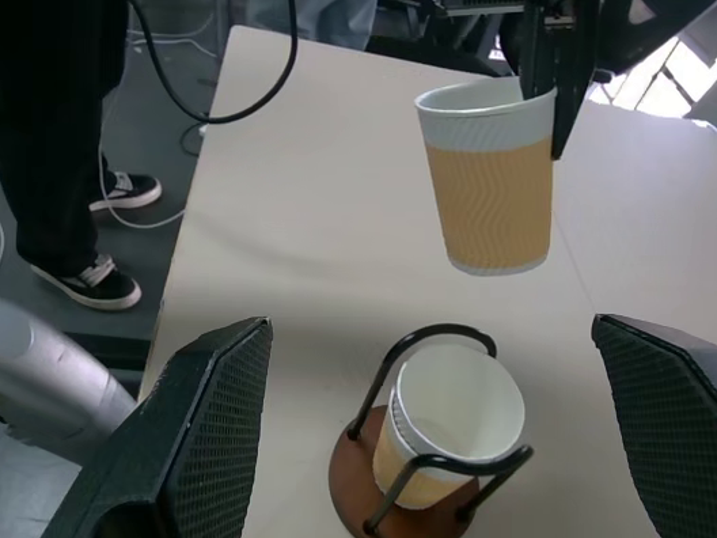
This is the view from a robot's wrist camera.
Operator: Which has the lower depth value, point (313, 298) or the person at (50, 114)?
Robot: point (313, 298)
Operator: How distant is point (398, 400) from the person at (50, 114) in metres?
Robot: 0.889
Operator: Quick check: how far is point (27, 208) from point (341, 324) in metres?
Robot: 0.883
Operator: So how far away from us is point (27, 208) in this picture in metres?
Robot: 1.041
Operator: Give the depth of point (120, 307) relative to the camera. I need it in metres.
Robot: 1.237
